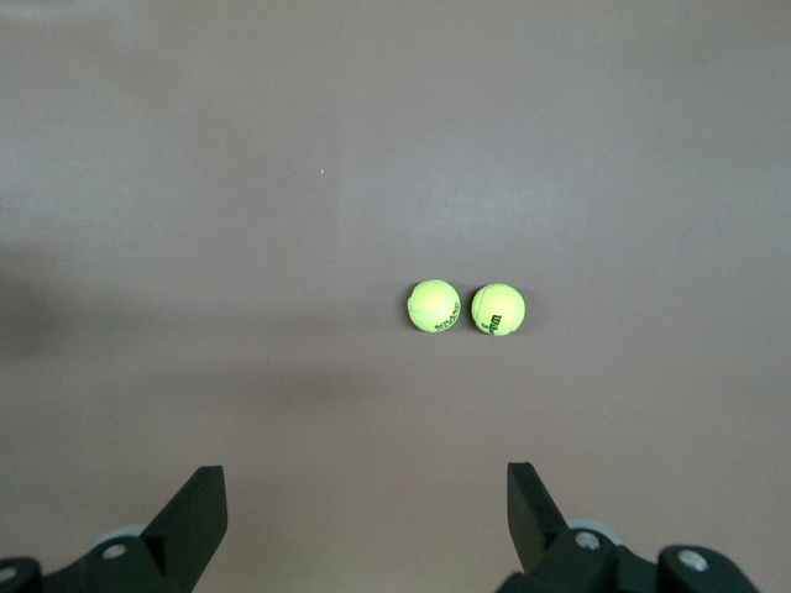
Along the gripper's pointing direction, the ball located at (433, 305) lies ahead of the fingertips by 0.425 meters.
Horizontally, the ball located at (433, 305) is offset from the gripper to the right.
